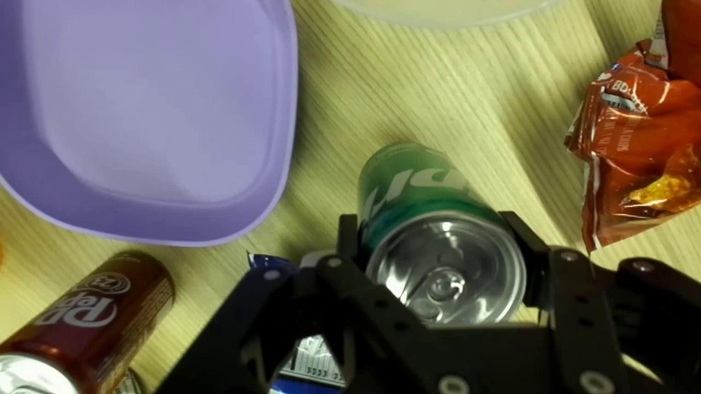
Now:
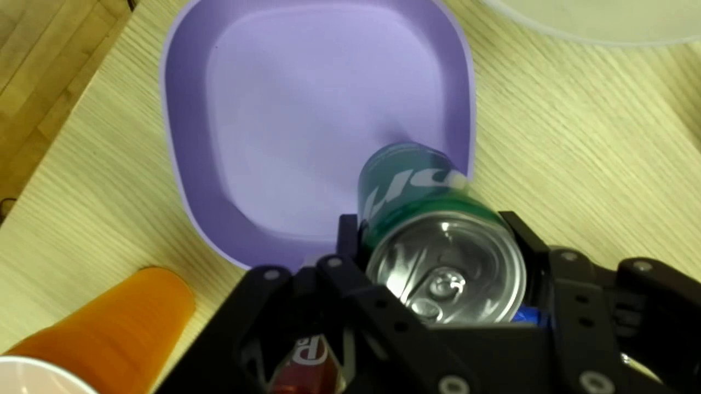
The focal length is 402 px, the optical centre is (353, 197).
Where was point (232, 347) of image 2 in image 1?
on the gripper
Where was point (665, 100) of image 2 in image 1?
[495, 93]
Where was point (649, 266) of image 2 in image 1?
on the gripper
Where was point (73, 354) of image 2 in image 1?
out of view
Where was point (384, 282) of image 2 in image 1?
moved
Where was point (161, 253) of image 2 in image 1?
out of view
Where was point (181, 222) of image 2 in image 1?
out of view
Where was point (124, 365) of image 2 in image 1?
out of view
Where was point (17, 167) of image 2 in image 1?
out of view
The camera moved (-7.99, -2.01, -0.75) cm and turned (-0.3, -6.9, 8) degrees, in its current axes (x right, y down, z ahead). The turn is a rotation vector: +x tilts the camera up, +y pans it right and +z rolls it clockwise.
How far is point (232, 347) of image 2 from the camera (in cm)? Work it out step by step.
Match in image 1: it moves with the camera, so can't triangulate
Depth by eye ≈ 8.9 cm
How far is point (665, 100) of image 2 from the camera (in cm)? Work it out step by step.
Match in image 1: (495, 93)
Lens distortion: small
Corrected for the turn = (495, 93) rotated by (0.3, 6.9, -8) degrees = (535, 62)
Parallax in x = 535 - 665 = -130 px
Pixels from centre = 535 - 353 = 182 px
Depth = (focal length × move right - pixels from centre × move ahead) / parallax = (402 × (-7.99) - 182 × (-0.75)) / (-130) = (-3211.98 - (-136.5)) / (-130) = -3075.48 / (-130) = 23.7 cm
